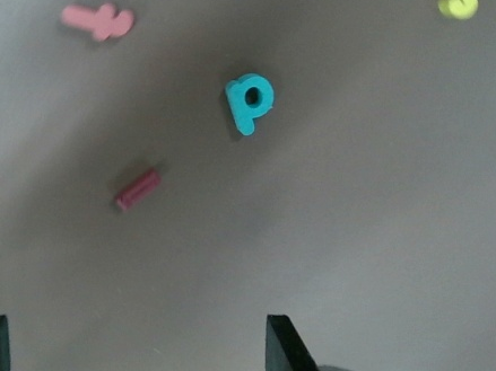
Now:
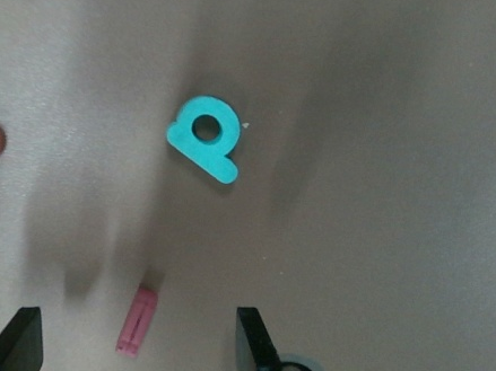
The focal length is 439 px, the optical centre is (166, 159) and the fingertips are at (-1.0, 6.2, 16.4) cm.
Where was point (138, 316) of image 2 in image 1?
[144, 185]
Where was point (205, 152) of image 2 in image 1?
[243, 110]
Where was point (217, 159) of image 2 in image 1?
[247, 118]
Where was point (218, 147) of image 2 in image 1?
[253, 111]
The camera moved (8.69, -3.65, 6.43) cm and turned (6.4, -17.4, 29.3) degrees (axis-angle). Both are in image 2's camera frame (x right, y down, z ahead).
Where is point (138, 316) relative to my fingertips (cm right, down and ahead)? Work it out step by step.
In image 1: (144, 185)
Lens distortion: small
With the camera's turn undone = (144, 185) rotated by (-6.4, 17.4, -29.3) degrees = (304, 208)
Shift in x = 304 - 138 = 166 px
Pixels from centre = 304 - 166 = 138 px
Depth = (focal length · move right - pixels from centre · move ahead) / shift = (439 · 8.69 - 138 · 6.43) / 166 = (3814.91 - 887.34) / 166 = 2927.57 / 166 = 17.6 cm
Right of the camera = (x - centre x) · depth / focal length = (138 - 166) · 17.6 / 439 = -1.1 cm
Down from the camera = (y - centre y) · depth / focal length = (316 - 159) · 17.6 / 439 = 6.3 cm
Offset = (right, down, depth) - fingertips = (-1.1, 6.3, 17.6) - (-1.0, 6.2, 16.4) = (-0.1, 0.1, 1.2) cm
Between the fingers? maybe
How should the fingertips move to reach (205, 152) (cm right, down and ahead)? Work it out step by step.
In image 1: (243, 110)
Lens distortion: small
With the camera's turn undone = (243, 110) rotated by (-6.4, 17.4, -29.3) degrees = (359, 86)
Shift in x = 359 - 205 = 154 px
Pixels from centre = 359 - 166 = 193 px
Depth = (focal length · move right - pixels from centre · move ahead) / shift = (439 · 8.69 - 193 · 6.43) / 154 = (3814.91 - 1240.99) / 154 = 2573.92 / 154 = 16.7 cm
Right of the camera = (x - centre x) · depth / focal length = (205 - 166) · 16.7 / 439 = 1.5 cm
Down from the camera = (y - centre y) · depth / focal length = (152 - 159) · 16.7 / 439 = -0.3 cm
Offset = (right, down, depth) - fingertips = (1.5, -0.3, 16.7) - (-1.0, 6.2, 16.4) = (2.5, -6.5, 0.3) cm
Between the fingers? no
